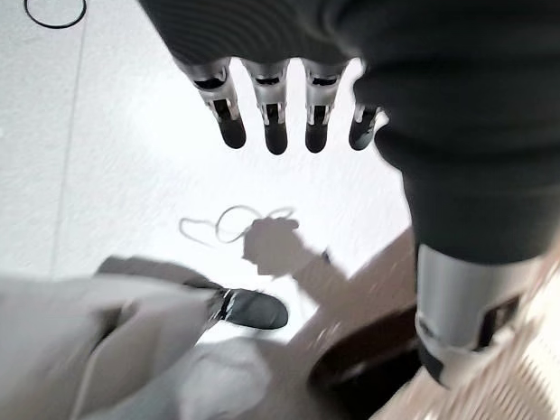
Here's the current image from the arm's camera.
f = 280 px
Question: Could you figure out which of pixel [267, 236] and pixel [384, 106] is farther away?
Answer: pixel [267, 236]

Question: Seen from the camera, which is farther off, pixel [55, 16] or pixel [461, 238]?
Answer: pixel [55, 16]

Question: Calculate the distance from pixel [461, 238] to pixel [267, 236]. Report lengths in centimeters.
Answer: 49.1 cm

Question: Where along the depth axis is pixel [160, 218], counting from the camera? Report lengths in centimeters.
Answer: 53.2 cm

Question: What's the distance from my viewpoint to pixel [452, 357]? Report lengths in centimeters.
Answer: 8.4 cm

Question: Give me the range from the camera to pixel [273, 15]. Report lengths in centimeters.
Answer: 7.1 cm

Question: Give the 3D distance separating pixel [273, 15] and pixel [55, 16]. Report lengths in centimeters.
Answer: 75.1 cm

